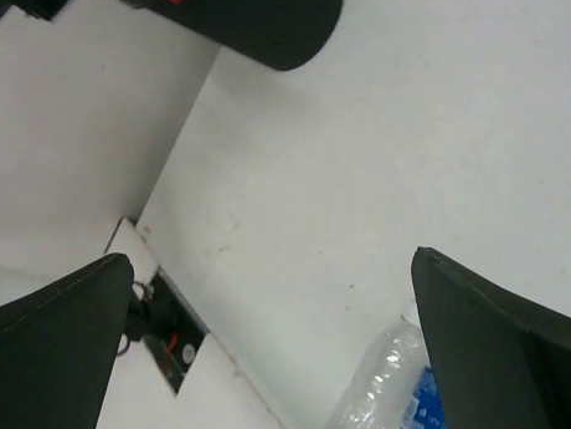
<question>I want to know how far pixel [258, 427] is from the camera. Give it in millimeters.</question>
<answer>673 millimeters</answer>
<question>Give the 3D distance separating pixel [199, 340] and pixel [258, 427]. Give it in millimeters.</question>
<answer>182 millimeters</answer>
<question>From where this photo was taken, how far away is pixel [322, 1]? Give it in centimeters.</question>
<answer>70.4 centimeters</answer>
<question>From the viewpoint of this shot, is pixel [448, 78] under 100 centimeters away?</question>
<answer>yep</answer>
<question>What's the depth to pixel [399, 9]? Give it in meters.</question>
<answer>0.662 meters</answer>
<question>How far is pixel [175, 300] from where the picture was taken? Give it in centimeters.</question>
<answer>86.0 centimeters</answer>
